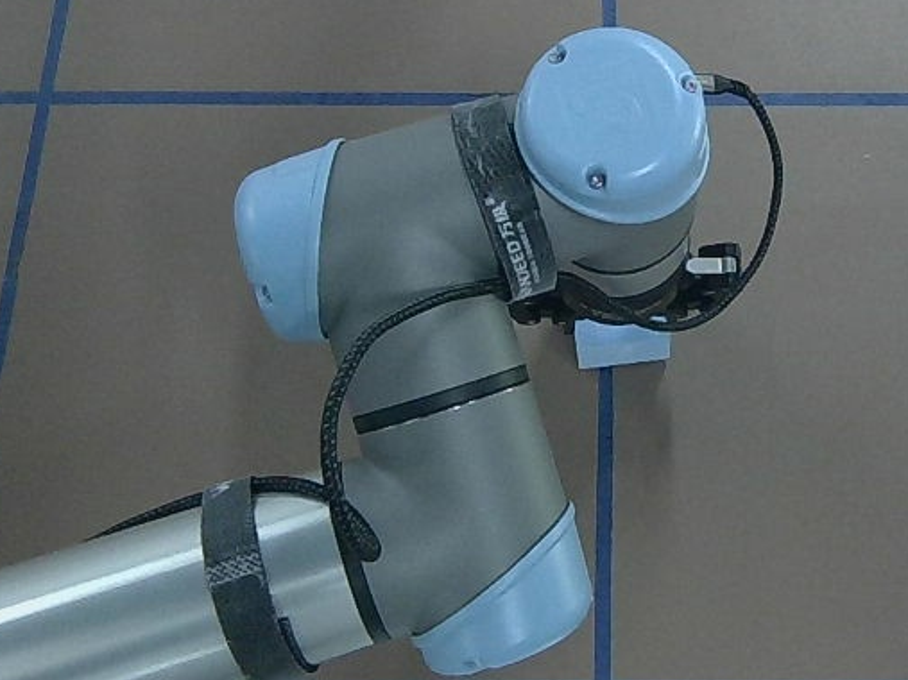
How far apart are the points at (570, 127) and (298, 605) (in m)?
0.211
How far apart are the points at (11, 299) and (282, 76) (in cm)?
23.6
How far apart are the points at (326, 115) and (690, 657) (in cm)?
44.8
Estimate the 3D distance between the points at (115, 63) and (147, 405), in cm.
25.6
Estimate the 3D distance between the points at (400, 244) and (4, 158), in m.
0.521
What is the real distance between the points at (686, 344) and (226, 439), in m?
0.305
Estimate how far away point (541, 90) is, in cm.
48.8
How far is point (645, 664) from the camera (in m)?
0.763
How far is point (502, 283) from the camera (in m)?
0.513
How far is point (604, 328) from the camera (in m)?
0.771
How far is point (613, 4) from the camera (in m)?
0.929
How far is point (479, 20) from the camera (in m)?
0.926
